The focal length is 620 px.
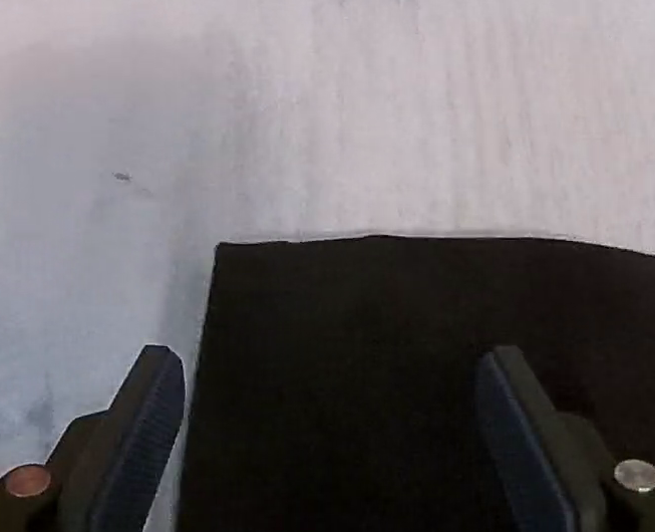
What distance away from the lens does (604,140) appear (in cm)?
18.4

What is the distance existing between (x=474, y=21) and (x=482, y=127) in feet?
0.141

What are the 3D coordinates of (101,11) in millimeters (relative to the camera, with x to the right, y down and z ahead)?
(-77, -84, 186)

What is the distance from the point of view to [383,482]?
0.147 meters

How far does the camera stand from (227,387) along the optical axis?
15.3cm

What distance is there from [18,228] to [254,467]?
0.306ft

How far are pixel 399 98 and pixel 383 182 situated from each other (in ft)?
0.095

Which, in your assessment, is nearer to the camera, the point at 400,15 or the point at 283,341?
the point at 283,341

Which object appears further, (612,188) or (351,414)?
(612,188)

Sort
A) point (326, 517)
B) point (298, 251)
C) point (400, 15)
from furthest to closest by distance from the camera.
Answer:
1. point (400, 15)
2. point (298, 251)
3. point (326, 517)

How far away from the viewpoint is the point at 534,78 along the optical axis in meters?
0.189

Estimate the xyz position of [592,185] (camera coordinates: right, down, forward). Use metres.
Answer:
(0.082, -0.023, 0.178)

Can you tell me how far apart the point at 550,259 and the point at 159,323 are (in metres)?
0.108

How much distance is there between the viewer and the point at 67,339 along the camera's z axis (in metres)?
0.154

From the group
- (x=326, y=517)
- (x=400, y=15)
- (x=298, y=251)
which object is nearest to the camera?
(x=326, y=517)

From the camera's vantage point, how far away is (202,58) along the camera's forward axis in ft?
0.600

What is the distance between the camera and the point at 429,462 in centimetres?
14.9

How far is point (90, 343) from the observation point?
0.506 feet

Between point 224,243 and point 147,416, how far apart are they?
7.2 cm

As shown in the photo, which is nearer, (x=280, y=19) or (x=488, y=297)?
(x=488, y=297)

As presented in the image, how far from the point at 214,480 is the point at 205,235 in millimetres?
65

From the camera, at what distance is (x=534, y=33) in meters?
0.195

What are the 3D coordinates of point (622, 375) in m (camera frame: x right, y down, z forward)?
(0.082, 0.032, 0.158)
